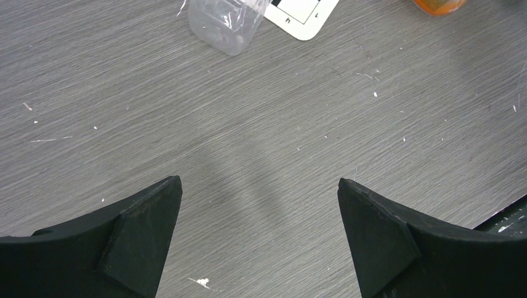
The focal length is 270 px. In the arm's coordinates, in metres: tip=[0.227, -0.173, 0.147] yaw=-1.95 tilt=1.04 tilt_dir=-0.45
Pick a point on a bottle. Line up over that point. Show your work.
Bottle: at (224, 20)
Where the gripper would land: (244, 188)
Offset right in the image ≈ -0.025 m
Offset up in the image ≈ 0.165 m
Image right, in the arm's axes = (cos(yaw), sin(yaw)) = (cos(-1.95), sin(-1.95)) = (-0.370, -0.929)
Image up, in the arm's axes = (-sin(yaw), cos(yaw)) = (0.929, -0.370)
Move = offset right · image right + offset up · image up = -0.025 · (-0.370, -0.929) + 0.165 · (0.929, -0.370) = (0.163, -0.038) m
Target = tip + move = (0.227, -0.173) + (0.163, -0.038) = (0.390, -0.211) m
Distance to move = √(0.163² + (-0.038)²) = 0.167 m
Lined up before the move (within 0.02 m)? 0.167 ≥ 0.02, so no
